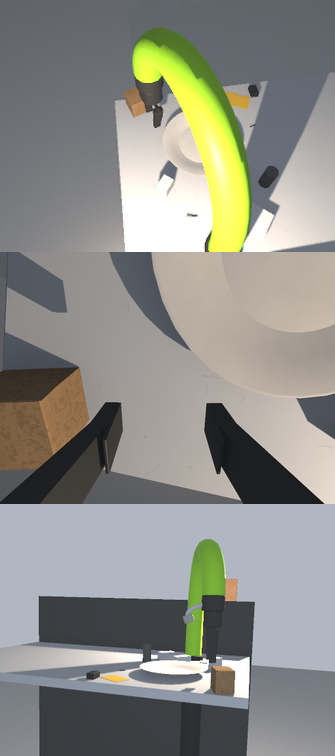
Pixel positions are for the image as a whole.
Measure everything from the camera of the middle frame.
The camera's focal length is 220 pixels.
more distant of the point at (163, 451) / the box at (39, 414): The point at (163, 451)
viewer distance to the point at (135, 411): 20.9 cm
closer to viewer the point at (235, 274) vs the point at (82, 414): The point at (235, 274)
